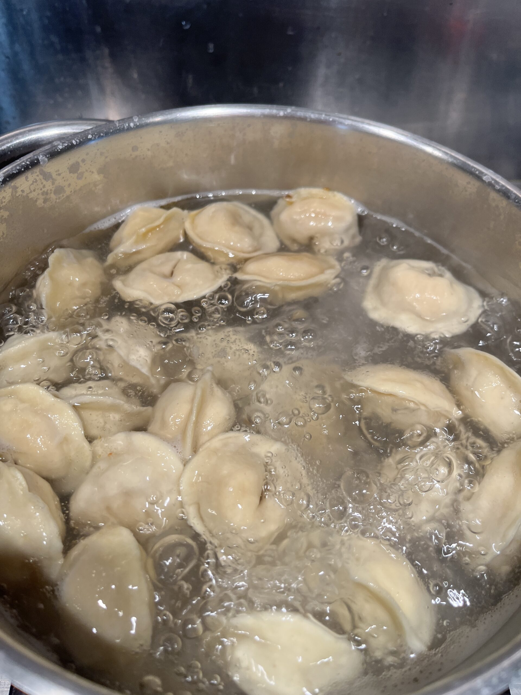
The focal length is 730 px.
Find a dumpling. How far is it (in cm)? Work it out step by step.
Position in the image: (105, 598)
Opposite edges: (102, 668), (108, 526)
Apparent size = sqrt((108 - 102)^2 + (668 - 526)^2) = 142 px
Real size ≈ 4.3 cm
Distance from the camera = focal length * real size / apparent size = 730 * 4.3 / 142 = 22.1 cm
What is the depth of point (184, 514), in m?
0.24
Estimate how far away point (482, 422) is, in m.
0.27
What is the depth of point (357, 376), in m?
0.28
